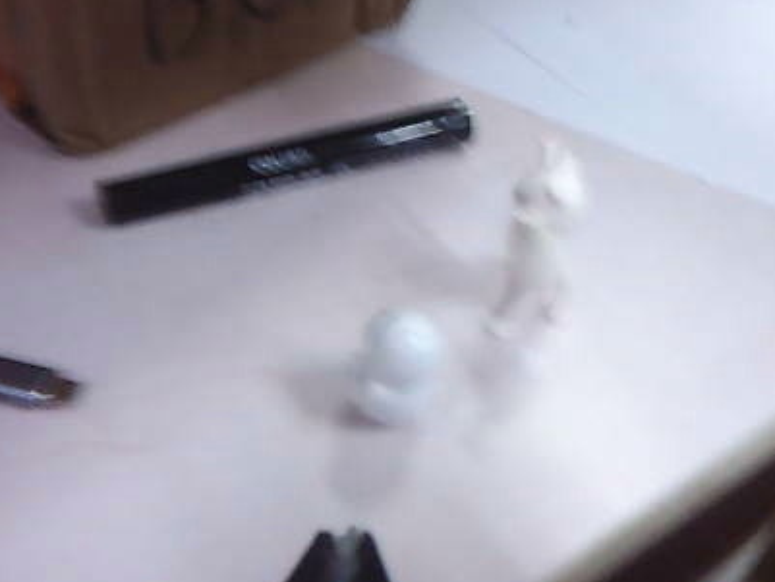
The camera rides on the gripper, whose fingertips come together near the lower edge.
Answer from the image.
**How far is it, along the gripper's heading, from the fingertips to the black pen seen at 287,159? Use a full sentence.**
In the pointing direction, the distance still to close between the jaws and the black pen seen at 287,159 is 21.7 cm.

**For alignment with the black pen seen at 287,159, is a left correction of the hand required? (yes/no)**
Yes.

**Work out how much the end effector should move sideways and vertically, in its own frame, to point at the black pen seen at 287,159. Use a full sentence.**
To center the black pen seen at 287,159 on the tool axis, the gripper moves 4.5 cm to the left and 5.6 cm down.

